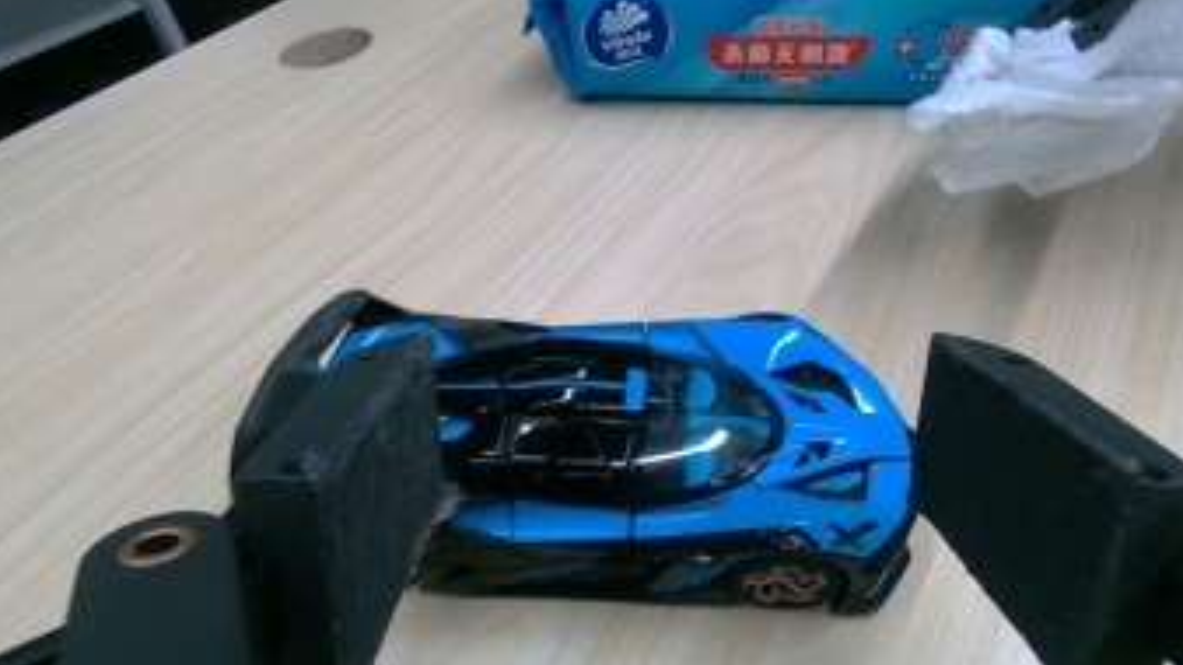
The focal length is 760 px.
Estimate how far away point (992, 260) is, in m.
0.231
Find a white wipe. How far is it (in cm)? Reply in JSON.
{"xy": [1048, 113], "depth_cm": 18.7}
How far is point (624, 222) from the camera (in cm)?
26.4
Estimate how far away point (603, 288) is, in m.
0.240
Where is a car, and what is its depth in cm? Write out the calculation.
Location: (677, 453)
Edge pixels: (598, 596), (612, 324)
Size in the image = √((612 − 598)² + (596 − 324)²) = 272 px
Real size ≈ 6.3 cm
Depth = focal length × real size ÷ size in the image = 760 × 6.3 ÷ 272 = 17.6 cm
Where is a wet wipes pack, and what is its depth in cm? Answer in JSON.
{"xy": [799, 8], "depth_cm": 27.5}
